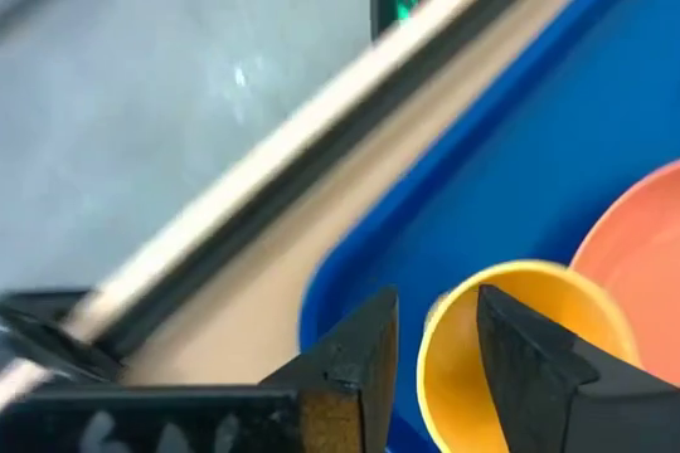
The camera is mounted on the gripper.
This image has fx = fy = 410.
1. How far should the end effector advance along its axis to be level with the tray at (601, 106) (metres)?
0.238
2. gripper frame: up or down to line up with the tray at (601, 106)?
up
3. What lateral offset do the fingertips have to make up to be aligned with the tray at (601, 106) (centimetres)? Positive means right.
14.6
